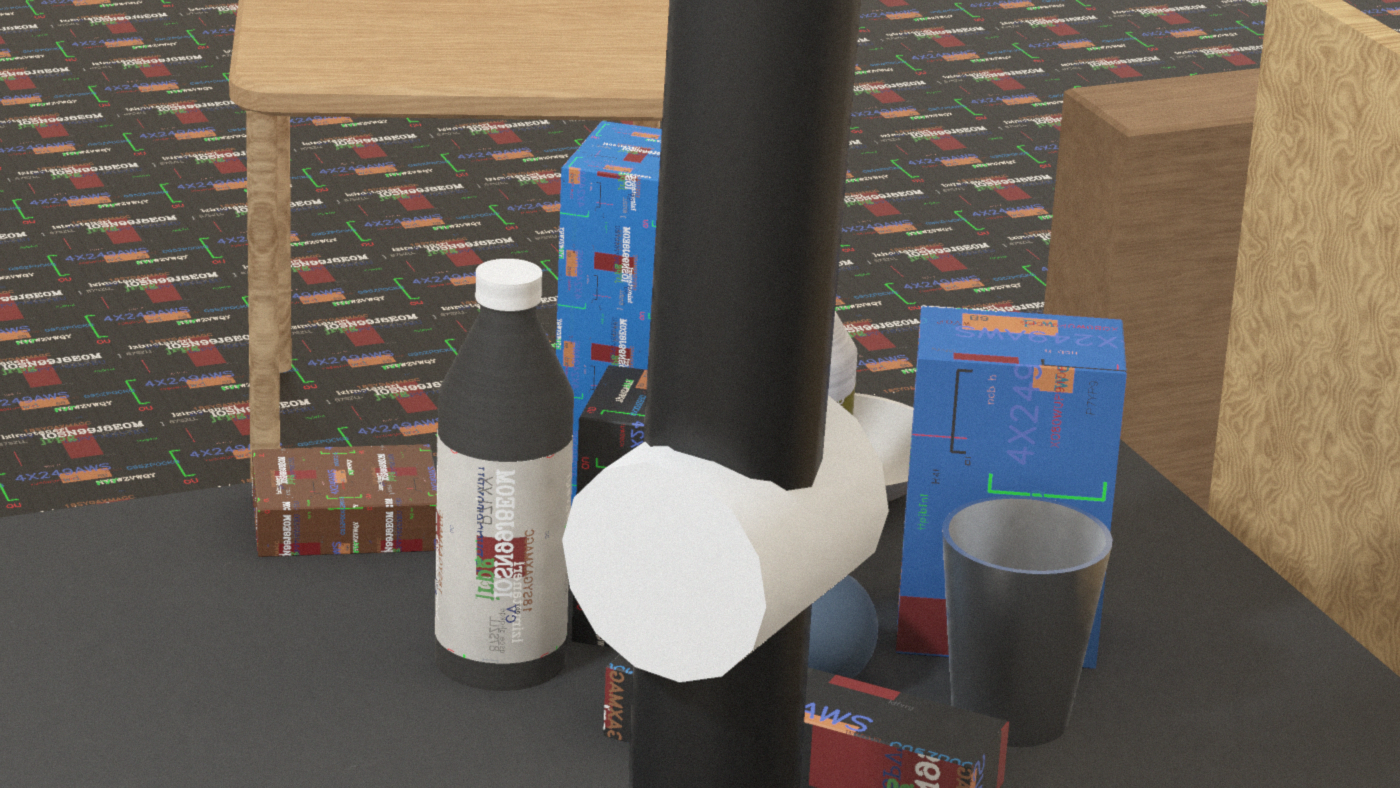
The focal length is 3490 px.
Is the distance from the camera to the bottle @ 503,493 smaller than the distance from the camera to the surface at 254,296?
Yes
Of the surface at 46,407 and the cup @ 1021,609, which has the smaller depth?
The cup @ 1021,609
Which is closer to the camera if you compare the surface at 774,269 and the box @ 344,500?
The surface at 774,269
farther from camera: the surface at 292,521 than the surface at 702,138?
Yes
In this image, is the surface at 995,93 over 7 m away from the camera?
No
Give an estimate of the distance between the surface at 995,93 and the box @ 344,500. (Unit: meters)
2.89 m
How far is the surface at 301,734 from me, looking through this camera in meters?
1.61 m
